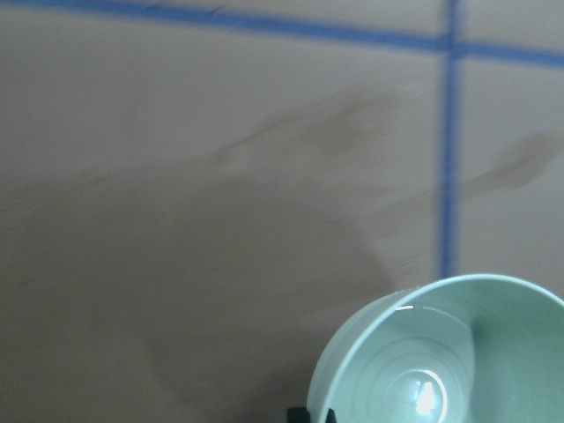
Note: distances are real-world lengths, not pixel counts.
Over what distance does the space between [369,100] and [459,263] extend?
0.104 metres

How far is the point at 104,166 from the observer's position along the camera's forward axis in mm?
196

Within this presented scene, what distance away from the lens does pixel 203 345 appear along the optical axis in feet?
0.656

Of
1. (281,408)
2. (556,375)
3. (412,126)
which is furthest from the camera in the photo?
(412,126)

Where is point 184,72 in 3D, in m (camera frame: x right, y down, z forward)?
(-0.049, -0.070, 0.204)

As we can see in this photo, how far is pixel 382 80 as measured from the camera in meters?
0.224

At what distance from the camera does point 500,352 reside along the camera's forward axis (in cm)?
19.6

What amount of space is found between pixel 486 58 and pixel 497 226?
0.319 feet

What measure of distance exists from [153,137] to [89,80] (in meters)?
0.040

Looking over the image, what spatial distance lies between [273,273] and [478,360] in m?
0.111

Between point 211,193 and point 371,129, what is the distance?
0.304 feet

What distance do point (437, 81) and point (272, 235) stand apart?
0.127 m

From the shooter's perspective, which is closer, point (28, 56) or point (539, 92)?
point (28, 56)

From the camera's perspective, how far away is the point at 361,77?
0.728 ft

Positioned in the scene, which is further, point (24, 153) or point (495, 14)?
point (495, 14)

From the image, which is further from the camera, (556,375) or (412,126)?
(412,126)

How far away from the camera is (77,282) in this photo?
0.629ft

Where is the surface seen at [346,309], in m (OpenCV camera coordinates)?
(0.034, 0.051, 0.216)

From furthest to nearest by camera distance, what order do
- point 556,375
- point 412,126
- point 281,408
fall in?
point 412,126
point 281,408
point 556,375

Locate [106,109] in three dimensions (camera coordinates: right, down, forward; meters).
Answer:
(-0.085, -0.050, 0.197)

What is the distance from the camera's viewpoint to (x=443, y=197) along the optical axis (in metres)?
0.230

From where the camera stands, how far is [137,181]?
0.651 feet

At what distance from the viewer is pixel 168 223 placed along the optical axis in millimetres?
200
